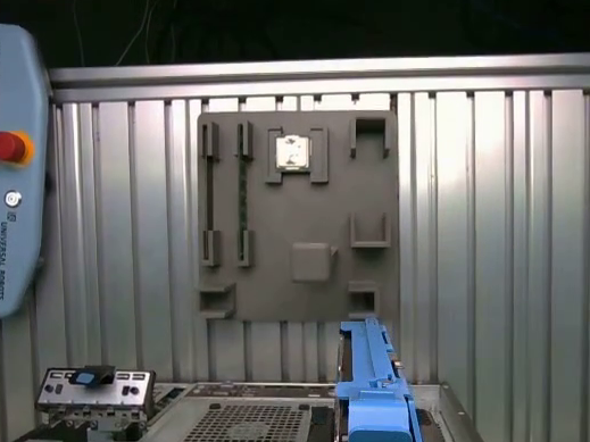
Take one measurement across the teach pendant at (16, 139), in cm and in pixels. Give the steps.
Real size ≈ 28.5 cm
Opposite edges: (16, 26), (16, 310)
Apparent size = 310 - 26 = 284 px
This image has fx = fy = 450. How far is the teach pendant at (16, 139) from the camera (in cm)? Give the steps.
Depth = focal length × real size / apparent size = 450 × 28.5 / 284 = 45.2 cm
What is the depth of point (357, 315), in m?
0.43
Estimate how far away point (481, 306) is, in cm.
47.4
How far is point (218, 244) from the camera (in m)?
0.46
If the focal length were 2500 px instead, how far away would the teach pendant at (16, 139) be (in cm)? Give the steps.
Depth = focal length × real size / apparent size = 2500 × 28.5 / 284 = 250.9 cm
